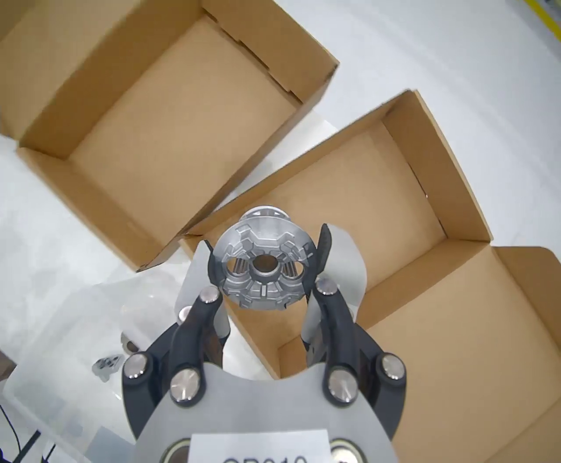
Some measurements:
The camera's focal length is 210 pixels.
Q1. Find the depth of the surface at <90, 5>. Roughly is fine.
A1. 23 centimetres or so.

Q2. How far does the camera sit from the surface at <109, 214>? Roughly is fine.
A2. About 27 centimetres from the camera.

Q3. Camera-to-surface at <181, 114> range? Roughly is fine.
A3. I'd say 29 centimetres.

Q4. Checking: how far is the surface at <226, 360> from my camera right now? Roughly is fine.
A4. Approximately 32 centimetres.

